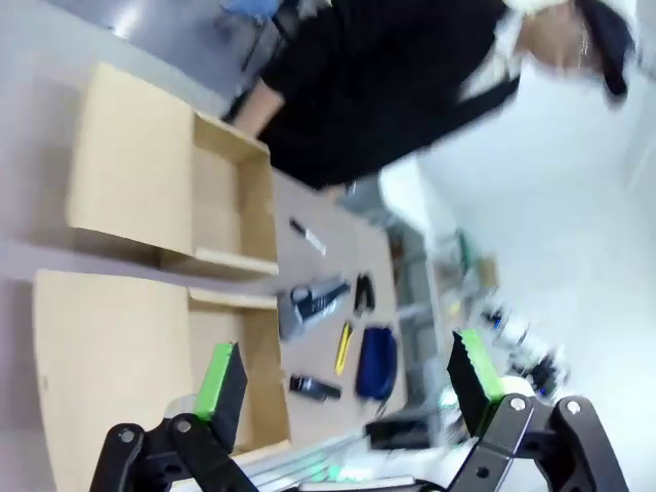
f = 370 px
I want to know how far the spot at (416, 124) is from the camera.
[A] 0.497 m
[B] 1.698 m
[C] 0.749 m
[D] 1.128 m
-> C
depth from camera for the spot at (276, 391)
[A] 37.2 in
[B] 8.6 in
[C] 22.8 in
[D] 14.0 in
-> C
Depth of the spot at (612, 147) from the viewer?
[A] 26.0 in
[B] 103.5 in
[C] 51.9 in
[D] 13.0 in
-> B
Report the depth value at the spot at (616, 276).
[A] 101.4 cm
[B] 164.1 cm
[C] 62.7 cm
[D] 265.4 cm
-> D
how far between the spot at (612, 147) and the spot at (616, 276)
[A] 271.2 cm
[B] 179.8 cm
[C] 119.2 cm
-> C
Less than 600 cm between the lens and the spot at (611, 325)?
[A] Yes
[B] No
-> A
